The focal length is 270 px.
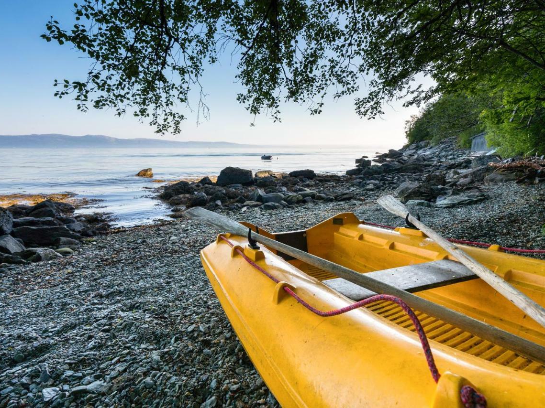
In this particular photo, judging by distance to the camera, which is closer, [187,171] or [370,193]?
[370,193]

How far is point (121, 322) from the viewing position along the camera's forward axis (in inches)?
148

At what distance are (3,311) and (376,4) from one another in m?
9.34

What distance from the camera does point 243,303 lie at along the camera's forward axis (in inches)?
101

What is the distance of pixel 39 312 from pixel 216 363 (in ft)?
11.2

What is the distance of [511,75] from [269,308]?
30.3 ft

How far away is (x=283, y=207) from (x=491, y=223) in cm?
801

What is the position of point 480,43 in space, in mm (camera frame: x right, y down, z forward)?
(4803, -3709, 6227)

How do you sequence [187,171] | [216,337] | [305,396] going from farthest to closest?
[187,171] > [216,337] > [305,396]

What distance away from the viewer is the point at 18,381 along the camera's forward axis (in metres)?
2.75

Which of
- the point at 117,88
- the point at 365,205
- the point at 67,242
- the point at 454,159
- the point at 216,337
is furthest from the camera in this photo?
the point at 454,159

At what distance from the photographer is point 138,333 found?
137 inches

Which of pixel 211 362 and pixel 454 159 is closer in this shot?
pixel 211 362

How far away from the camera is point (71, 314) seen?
163 inches

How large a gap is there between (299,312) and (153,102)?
621 centimetres

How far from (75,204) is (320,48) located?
16743mm

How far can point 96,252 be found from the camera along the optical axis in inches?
290

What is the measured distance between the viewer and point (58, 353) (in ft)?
10.4

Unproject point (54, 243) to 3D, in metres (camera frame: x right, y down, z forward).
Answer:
(-6.87, 1.25, 8.47)

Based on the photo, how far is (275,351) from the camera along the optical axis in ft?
6.25

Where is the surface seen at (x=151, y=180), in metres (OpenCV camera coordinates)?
(-12.43, -2.37, 27.69)

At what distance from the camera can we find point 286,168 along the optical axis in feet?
140

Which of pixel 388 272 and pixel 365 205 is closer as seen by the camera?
pixel 388 272
